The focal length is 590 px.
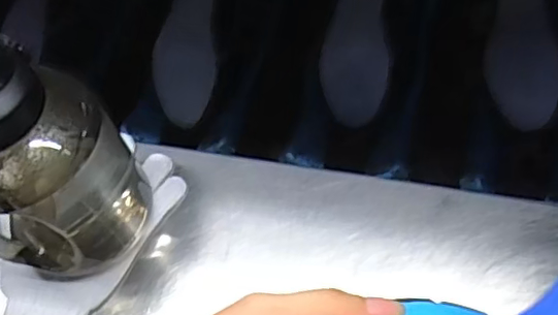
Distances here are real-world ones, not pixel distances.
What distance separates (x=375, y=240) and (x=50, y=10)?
475 millimetres

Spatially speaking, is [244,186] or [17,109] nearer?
[17,109]

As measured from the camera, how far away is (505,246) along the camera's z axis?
49.7cm

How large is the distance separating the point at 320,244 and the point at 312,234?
0.01 m

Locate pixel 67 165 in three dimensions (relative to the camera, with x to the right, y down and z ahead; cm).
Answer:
(-15.7, 0.6, 45.9)

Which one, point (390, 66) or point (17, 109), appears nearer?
point (17, 109)

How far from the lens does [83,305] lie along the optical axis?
1.702 ft

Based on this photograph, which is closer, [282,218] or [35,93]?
[35,93]

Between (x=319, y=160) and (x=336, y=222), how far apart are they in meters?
0.11

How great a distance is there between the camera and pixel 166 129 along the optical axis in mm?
684

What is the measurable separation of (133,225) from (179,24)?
0.25 metres

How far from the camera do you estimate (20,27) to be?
711 mm

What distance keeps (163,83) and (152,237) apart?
0.20 meters

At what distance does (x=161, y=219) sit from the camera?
56.3cm

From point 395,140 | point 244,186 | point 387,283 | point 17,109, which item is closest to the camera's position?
point 17,109

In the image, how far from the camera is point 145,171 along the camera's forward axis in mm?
584

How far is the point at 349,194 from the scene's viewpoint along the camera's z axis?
0.55 metres

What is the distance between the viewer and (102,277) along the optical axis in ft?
1.76

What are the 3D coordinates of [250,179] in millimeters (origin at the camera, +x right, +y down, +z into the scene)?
(-27, 21, 572)

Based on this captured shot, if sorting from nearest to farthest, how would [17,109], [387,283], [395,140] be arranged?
[17,109] → [387,283] → [395,140]

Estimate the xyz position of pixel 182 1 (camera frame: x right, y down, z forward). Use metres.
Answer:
(-0.109, -0.177, 0.688)

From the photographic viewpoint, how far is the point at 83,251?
0.52 m

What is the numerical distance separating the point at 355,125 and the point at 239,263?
0.21 m
